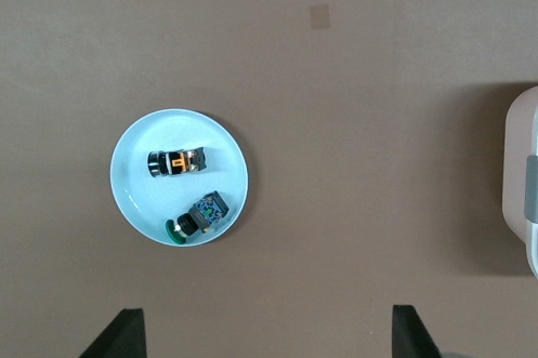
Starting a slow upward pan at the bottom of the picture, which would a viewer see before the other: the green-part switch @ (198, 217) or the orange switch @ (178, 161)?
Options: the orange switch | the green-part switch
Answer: the green-part switch
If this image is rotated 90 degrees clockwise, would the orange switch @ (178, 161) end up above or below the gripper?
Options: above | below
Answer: above
